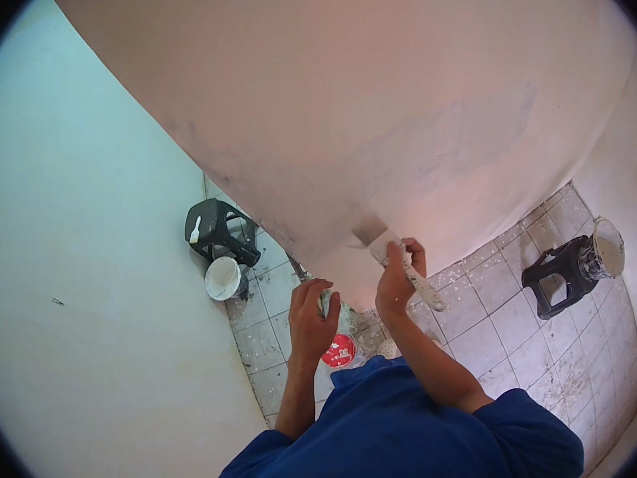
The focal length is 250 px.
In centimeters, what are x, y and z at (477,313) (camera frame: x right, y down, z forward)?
(93.6, 44.6, 117.4)

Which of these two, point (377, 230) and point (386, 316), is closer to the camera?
point (386, 316)

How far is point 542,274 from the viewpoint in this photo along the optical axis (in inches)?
39.61

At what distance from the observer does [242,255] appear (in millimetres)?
1594

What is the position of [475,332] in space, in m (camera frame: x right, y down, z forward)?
(0.910, 0.550, 1.140)

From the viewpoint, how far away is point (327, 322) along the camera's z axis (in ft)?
1.180

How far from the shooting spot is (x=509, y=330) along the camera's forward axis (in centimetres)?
106.4

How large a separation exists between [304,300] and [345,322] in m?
1.079

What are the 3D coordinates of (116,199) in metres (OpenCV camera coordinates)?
(-1.058, -0.200, 0.938)

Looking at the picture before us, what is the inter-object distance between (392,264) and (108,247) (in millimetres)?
1333

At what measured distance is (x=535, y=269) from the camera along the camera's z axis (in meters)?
1.026

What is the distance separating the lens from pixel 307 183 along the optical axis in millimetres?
307

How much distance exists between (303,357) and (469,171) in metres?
0.485

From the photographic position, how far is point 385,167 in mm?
338

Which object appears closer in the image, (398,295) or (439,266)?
(398,295)

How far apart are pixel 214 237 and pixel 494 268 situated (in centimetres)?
175.0

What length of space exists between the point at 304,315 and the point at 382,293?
121 millimetres

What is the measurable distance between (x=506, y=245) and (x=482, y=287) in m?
0.359

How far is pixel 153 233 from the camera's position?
124.5 centimetres

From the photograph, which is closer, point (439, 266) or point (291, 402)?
point (291, 402)

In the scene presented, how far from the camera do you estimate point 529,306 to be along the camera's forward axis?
1.060m
